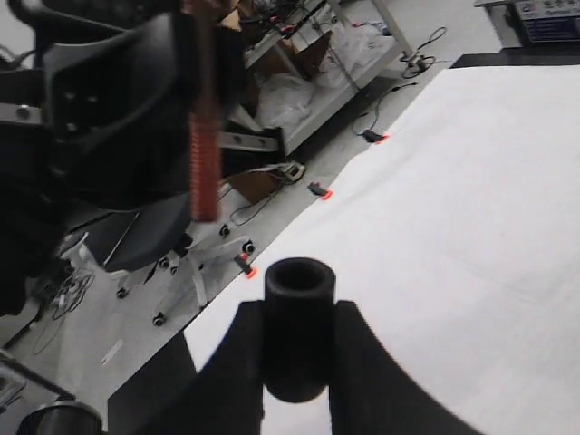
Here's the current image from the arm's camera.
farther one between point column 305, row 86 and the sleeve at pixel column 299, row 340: point column 305, row 86
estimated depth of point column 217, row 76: 0.121 m
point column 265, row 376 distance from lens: 0.106 m
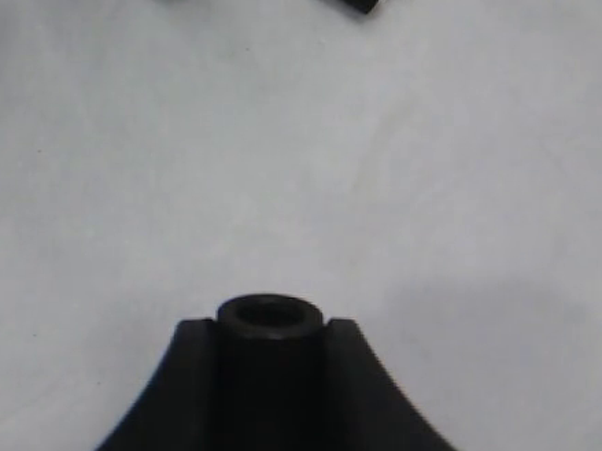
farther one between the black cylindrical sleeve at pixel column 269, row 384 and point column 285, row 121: point column 285, row 121
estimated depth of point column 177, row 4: 0.296 m
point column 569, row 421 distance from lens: 0.327 m
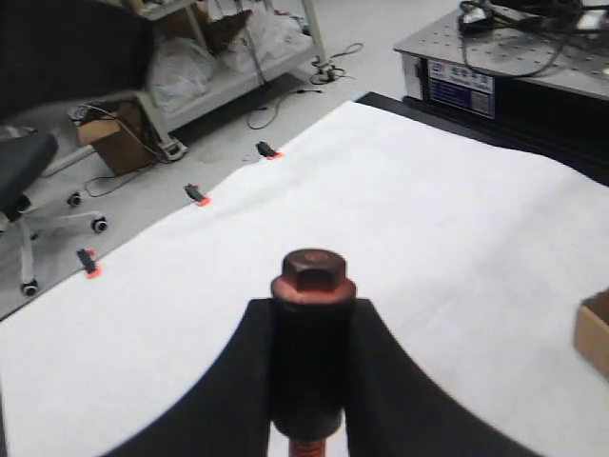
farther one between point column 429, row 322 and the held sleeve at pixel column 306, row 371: point column 429, row 322
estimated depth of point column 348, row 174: 0.593 m
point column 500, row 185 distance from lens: 0.498 m
